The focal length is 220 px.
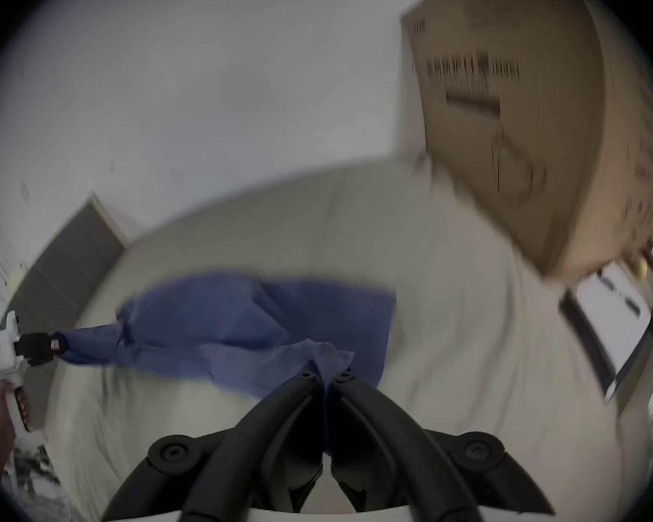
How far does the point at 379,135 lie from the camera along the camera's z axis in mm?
631

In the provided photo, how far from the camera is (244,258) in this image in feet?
1.200

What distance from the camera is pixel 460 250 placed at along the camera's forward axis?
0.868 ft

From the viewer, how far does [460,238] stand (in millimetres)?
280

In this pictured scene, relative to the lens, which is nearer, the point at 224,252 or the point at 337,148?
the point at 224,252

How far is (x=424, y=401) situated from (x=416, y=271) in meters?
0.154

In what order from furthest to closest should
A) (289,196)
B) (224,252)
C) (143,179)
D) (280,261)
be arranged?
(143,179), (289,196), (224,252), (280,261)

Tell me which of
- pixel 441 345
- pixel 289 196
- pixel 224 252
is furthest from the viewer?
pixel 289 196

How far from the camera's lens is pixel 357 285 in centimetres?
26.5

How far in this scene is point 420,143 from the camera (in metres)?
0.635

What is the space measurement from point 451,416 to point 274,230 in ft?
1.279

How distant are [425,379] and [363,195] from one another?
0.349m

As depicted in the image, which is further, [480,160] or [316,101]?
[316,101]

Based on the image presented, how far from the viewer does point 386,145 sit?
65.2 centimetres

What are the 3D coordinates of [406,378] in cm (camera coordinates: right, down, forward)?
(7.5, 10.7, 17.3)

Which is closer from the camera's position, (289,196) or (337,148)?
(289,196)

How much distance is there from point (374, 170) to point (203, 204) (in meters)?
0.572

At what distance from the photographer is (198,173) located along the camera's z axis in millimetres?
698

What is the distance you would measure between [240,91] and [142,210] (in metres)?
0.722

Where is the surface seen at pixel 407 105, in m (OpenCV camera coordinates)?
(0.257, -0.499, 0.551)

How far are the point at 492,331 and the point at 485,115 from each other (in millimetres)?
367

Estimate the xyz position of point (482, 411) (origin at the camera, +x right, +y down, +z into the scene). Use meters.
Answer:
(0.139, 0.130, 0.127)

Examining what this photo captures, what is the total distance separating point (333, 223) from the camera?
0.372 metres
